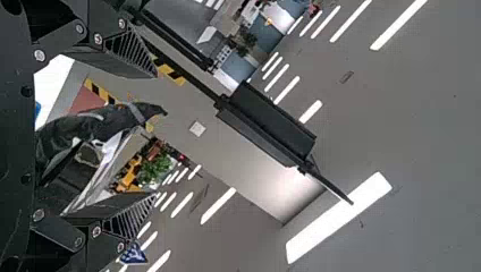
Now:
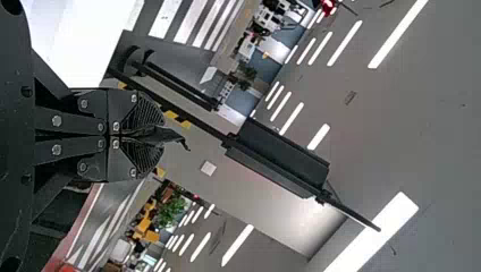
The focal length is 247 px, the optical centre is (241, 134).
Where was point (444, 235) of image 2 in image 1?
[409, 213]
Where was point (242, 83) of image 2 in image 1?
[240, 49]
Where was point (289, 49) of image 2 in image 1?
[294, 19]
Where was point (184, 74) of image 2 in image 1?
[182, 30]
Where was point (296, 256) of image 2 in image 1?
[272, 221]
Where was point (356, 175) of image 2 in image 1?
[340, 152]
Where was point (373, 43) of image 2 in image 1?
[380, 24]
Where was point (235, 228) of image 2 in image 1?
[217, 190]
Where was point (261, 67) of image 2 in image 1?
[262, 35]
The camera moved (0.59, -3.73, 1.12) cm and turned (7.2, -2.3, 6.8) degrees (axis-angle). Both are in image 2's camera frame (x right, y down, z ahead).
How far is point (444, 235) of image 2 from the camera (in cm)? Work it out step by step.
Match in image 1: (409, 213)
Lens distortion: small
With the camera's turn undone = (409, 213) rotated by (-7.2, 2.3, -6.8) degrees = (443, 229)
Parallax in y = 229 − 235 = -6 px, too small to triangulate
Estimated depth ≈ 157.6 cm
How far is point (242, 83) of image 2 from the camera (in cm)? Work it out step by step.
Match in image 1: (240, 49)
Lens distortion: small
With the camera's turn undone = (240, 49) rotated by (-7.2, 2.3, -6.8) degrees = (242, 82)
Parallax in y = 82 − 83 = -1 px, too small to triangulate
Estimated depth ≈ 919.1 cm
